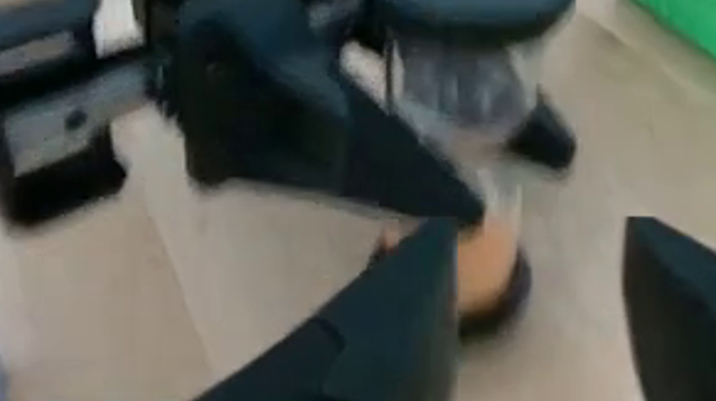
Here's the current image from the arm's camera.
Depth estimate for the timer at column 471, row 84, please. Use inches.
I'd estimate 6.8 in.
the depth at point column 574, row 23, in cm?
It's roughly 32.9 cm from the lens.
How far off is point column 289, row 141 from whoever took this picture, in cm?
18.4 cm, roughly.
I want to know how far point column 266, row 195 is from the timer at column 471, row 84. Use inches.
Estimated: 5.5 in.
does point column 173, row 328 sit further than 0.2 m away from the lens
yes
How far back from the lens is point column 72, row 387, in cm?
I'd say 26.2 cm.
